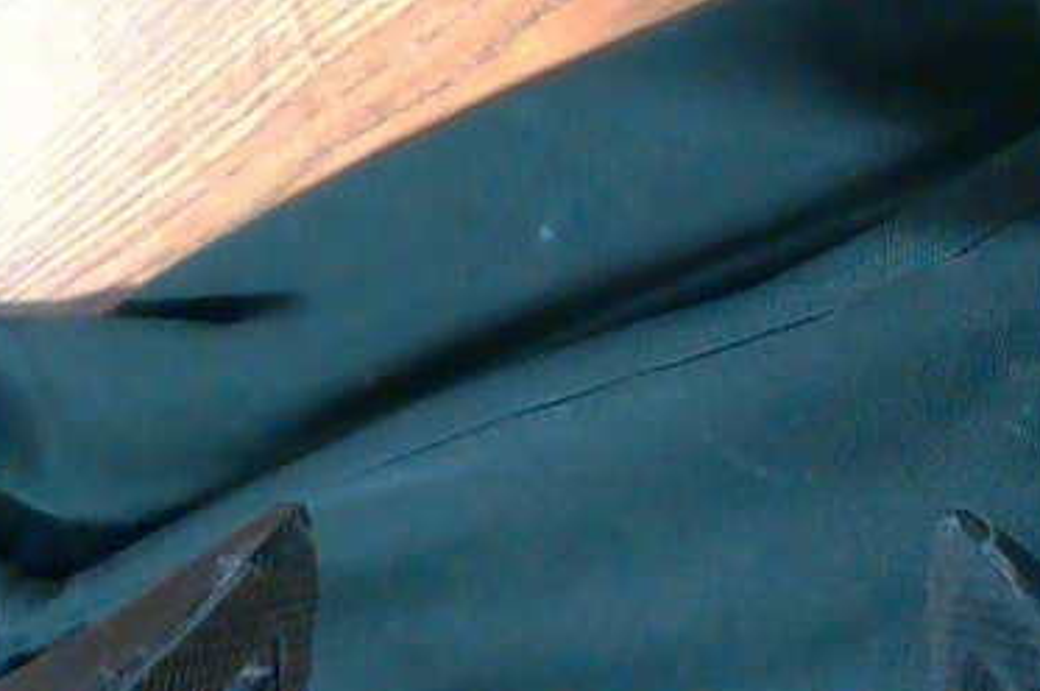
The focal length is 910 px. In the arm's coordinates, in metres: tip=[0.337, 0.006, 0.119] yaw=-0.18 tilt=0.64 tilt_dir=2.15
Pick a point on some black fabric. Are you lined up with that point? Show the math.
Black fabric: at (1007, 229)
Spot straight below the gripper: (877, 414)
Gap right in the image ~ 0.028 m
Gap up in the image ~ 0.042 m
Image right, in the arm's axes = (cos(yaw), sin(yaw)) = (cos(-0.18), sin(-0.18)) = (0.984, -0.179)
Image up, in the arm's axes = (-sin(yaw), cos(yaw)) = (0.179, 0.984)
Move = gap right * image right + gap up * image up = 0.028 * (0.984, -0.179) + 0.042 * (0.179, 0.984) = (0.035, 0.036) m
Goal = tip + move = (0.337, 0.006) + (0.035, 0.036) = (0.372, 0.042) m
Distance to move = sqrt(0.035**2 + 0.036**2) = 0.050 m
Lined up (within 0.02 m)? 0.050 >= 0.02, so no
